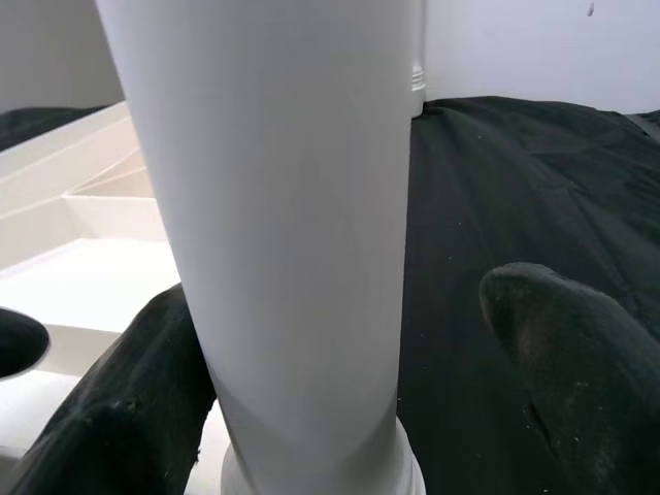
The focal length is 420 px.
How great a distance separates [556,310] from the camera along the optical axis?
2.86 inches

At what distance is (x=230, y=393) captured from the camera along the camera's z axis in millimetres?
70

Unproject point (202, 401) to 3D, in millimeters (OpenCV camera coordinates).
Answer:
(-22, 27, 71)

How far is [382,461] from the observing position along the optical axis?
0.082 meters

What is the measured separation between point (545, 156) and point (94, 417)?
40.6cm

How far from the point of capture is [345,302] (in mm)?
60

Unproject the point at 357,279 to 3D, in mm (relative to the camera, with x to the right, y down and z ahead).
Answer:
(4, 5, 60)

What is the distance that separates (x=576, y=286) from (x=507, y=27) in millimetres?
439

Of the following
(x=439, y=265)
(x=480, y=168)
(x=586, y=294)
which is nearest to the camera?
(x=586, y=294)

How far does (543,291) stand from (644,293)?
189 millimetres

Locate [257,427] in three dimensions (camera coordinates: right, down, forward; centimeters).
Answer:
(-1.2, 3.2, 7.1)

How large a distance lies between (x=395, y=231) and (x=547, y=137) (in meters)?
0.409

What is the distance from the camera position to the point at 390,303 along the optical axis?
0.227 ft

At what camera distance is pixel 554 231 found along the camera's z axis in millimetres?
275

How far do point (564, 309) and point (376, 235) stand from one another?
0.037m

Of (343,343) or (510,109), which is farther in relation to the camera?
(510,109)

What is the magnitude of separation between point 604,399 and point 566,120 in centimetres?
44.9

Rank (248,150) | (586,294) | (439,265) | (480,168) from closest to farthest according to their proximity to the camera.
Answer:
(248,150)
(586,294)
(439,265)
(480,168)

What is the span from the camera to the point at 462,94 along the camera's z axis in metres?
0.470

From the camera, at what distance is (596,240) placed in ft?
0.862

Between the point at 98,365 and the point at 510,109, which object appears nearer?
the point at 98,365

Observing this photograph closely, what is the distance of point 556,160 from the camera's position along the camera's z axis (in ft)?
1.206

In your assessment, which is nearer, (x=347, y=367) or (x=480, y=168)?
(x=347, y=367)
